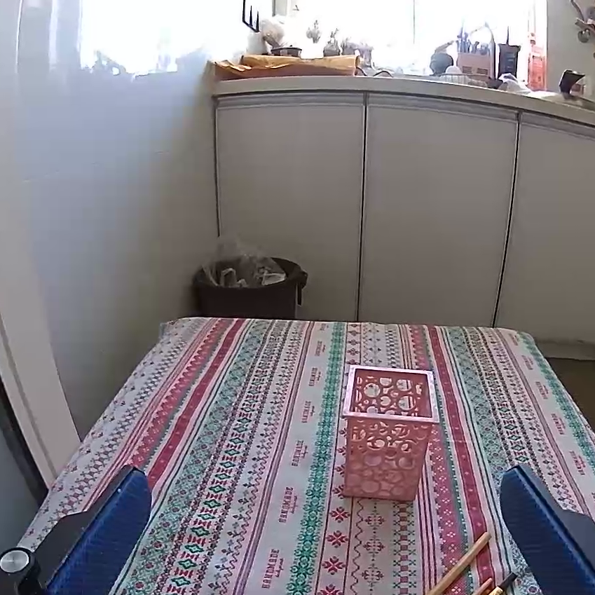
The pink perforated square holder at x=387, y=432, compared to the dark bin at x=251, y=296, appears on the right side in the image.
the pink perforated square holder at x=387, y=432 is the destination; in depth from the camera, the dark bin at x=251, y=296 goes closer
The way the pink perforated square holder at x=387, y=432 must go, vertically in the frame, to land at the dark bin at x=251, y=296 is up.
